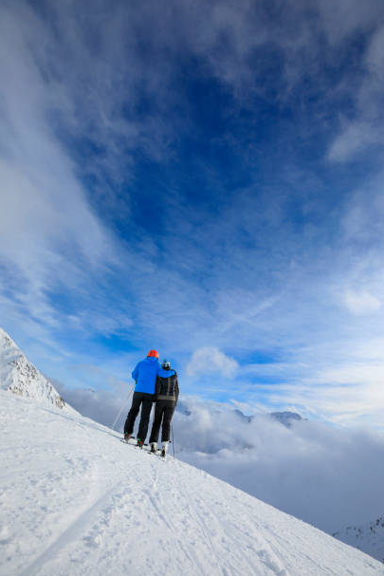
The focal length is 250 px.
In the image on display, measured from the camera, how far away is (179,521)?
321 centimetres

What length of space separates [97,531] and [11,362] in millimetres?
23912

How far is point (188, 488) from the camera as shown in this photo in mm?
5103

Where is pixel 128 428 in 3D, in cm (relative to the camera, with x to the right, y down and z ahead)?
(-217, 489, 861)

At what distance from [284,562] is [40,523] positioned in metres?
3.02

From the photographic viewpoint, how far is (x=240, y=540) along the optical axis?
10.8 ft

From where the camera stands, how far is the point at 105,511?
108 inches

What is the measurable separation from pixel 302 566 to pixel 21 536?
11.4ft

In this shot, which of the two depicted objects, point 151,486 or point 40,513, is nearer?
point 40,513

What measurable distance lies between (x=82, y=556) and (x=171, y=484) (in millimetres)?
3526

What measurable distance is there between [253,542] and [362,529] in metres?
113

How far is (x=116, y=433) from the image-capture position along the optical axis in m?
10.8

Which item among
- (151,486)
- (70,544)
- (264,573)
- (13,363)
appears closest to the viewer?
(70,544)

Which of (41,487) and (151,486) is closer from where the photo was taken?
(41,487)

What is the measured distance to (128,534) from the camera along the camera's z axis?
8.04ft

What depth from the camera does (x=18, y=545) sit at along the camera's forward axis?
174 centimetres

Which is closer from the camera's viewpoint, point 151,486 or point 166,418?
point 151,486

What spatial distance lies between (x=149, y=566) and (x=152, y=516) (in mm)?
1126

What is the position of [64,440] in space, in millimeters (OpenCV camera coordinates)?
(-2648, 3235, 5248)

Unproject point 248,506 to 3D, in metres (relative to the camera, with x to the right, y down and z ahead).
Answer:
(1.21, 4.68, 5.32)

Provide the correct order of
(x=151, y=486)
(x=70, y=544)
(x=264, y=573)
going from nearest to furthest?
1. (x=70, y=544)
2. (x=264, y=573)
3. (x=151, y=486)

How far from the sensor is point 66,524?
2.23m

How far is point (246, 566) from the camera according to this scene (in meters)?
2.66
